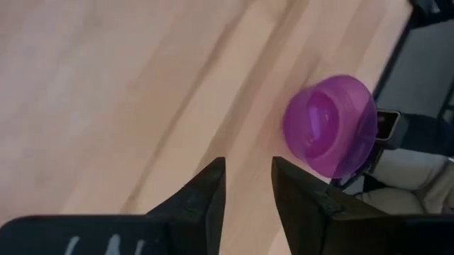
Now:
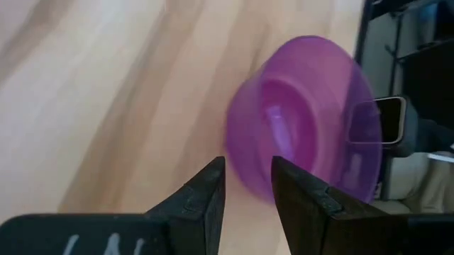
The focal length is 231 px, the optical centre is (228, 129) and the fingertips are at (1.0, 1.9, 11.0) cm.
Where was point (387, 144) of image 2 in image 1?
[381, 140]
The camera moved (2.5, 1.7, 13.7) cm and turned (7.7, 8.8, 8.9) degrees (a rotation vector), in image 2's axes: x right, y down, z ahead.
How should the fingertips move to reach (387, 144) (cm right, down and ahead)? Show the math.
Same point in image 1: (381, 140)
Lens distortion: small
Corrected for the turn = (381, 140) rotated by (-7.7, -8.8, -8.9) degrees = (338, 150)
Parallax in x = 338 - 387 = -49 px
Pixels from centre = 338 - 228 = 110 px
Depth = (focal length * move right - pixels from centre * move ahead) / parallax = (231 * 2.5 - 110 * 13.7) / (-49) = (577.5 - 1507) / (-49) = -929.5 / (-49) = 19.0 cm
Right of the camera: about 13.3 cm
Down from the camera: about 1.2 cm
From the fingertips = (right, down, depth) - fingertips = (13.3, 1.2, 19.0) - (1.0, 1.9, 11.0) = (12.3, -0.7, 8.0) cm
Would the fingertips close on that exact spot? no
